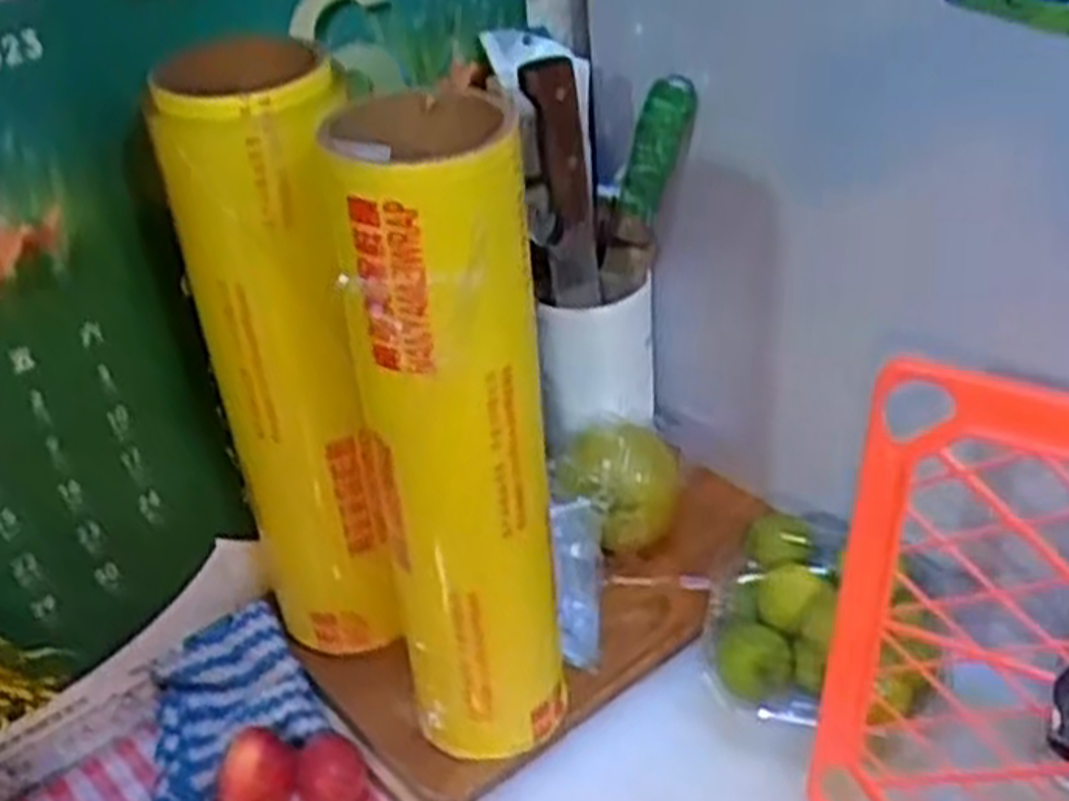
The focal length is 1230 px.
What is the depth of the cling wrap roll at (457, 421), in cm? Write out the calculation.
Endpoints: (410, 91), (516, 756)
Physical size ≈ 34.3 cm
Apparent size = sqrt((516 - 410)^2 + (756 - 91)^2) = 673 px
Depth = focal length * physical size / apparent size = 1230 * 34.3 / 673 = 62.7 cm
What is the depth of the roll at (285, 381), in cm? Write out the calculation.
Endpoints: (242, 34), (305, 646)
Physical size ≈ 34.5 cm
Apparent size = sqrt((305 - 242)^2 + (646 - 34)^2) = 615 px
Depth = focal length * physical size / apparent size = 1230 * 34.5 / 615 = 69.0 cm
